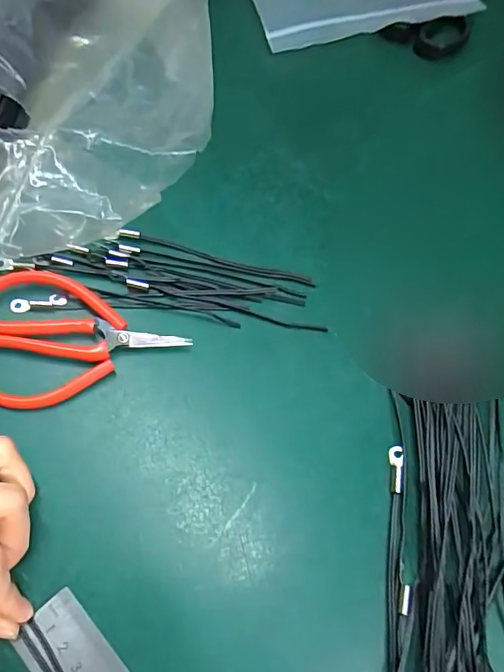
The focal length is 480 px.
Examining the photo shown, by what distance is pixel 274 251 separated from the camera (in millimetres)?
298

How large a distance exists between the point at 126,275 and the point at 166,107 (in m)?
0.097

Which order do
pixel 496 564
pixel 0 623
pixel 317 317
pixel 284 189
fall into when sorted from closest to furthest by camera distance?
pixel 0 623 → pixel 496 564 → pixel 317 317 → pixel 284 189

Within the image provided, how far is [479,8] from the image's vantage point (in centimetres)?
39.4

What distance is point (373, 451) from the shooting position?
0.826ft

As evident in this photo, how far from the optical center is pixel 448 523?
23.8 centimetres

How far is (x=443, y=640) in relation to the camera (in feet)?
0.703

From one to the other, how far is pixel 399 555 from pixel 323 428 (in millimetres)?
69

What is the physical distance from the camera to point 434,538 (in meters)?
0.234

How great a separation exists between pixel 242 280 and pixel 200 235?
39 millimetres

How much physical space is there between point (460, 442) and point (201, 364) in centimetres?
13.5

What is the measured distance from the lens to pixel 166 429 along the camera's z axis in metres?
0.243

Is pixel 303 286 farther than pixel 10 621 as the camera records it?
Yes

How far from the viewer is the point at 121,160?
255 millimetres

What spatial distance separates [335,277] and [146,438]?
0.146 m

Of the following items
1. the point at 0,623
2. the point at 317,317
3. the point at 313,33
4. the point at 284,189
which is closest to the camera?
the point at 0,623

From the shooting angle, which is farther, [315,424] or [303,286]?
[303,286]

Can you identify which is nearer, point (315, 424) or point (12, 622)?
point (12, 622)

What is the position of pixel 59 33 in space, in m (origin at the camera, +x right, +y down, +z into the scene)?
(-0.112, -0.169, 0.284)

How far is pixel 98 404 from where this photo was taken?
0.243 meters

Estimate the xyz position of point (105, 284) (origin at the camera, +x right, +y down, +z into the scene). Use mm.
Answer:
(-85, -28, 270)

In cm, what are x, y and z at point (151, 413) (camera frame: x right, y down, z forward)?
(-5.4, 4.2, 24.4)

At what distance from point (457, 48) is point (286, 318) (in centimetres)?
25.2
